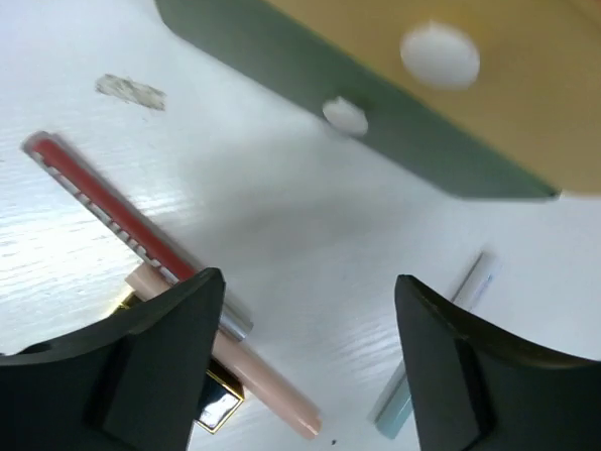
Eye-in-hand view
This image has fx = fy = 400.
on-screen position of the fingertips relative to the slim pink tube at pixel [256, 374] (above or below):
above
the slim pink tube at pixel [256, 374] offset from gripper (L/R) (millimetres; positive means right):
-28
